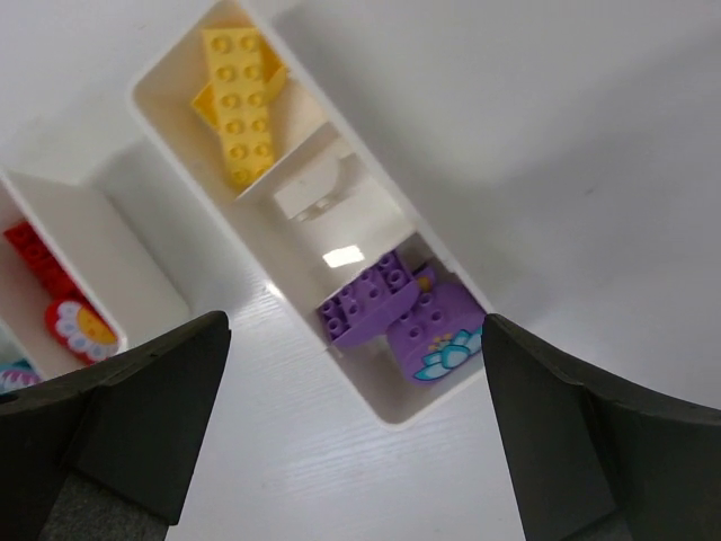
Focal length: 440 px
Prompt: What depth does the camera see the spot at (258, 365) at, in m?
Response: 0.340 meters

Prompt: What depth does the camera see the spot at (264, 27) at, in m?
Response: 0.245 meters

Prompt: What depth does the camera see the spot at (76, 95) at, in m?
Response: 0.334 meters

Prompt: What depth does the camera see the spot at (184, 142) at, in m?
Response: 0.283 meters

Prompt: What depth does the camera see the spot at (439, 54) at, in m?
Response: 0.294 meters

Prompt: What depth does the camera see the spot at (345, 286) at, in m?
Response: 0.277 meters

